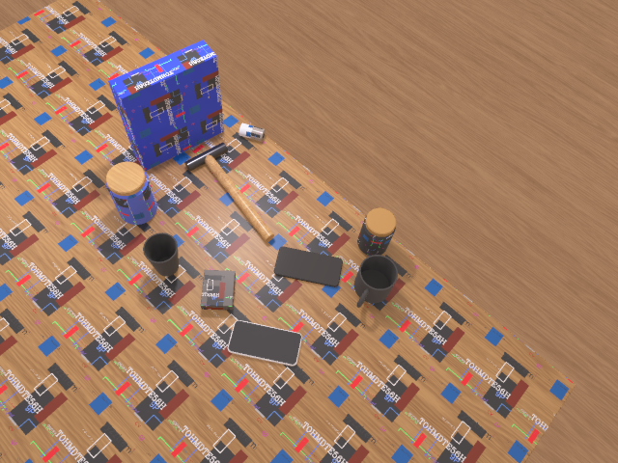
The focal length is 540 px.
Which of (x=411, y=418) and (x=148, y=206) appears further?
(x=148, y=206)

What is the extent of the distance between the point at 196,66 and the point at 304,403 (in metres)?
0.751

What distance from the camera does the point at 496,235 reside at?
212.9 cm

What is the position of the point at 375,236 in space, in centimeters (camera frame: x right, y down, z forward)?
(14.6, 1.2, 119.0)

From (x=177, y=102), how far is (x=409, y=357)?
2.512 ft

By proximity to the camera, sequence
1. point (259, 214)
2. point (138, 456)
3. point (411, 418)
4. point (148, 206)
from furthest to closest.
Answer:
1. point (259, 214)
2. point (148, 206)
3. point (411, 418)
4. point (138, 456)

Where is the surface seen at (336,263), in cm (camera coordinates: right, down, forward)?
(6.4, 7.5, 125.0)

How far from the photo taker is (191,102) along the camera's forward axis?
1.248m

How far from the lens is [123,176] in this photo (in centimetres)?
116.2

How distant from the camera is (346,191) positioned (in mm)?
2173

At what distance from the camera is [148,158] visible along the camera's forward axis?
1306 millimetres

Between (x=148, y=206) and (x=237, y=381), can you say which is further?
(x=148, y=206)

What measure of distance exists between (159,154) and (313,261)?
0.462 metres

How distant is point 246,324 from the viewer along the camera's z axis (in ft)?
3.826

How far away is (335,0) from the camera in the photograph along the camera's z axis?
2.697 metres

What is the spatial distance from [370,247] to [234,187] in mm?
359

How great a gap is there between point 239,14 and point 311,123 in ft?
2.393

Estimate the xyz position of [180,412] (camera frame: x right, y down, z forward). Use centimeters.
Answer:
(-25.8, 36.2, 108.0)

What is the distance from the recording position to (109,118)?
1.405 meters

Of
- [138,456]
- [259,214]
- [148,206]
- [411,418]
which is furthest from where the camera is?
[259,214]

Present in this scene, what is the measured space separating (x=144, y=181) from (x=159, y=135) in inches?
6.12

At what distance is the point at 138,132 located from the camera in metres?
1.215
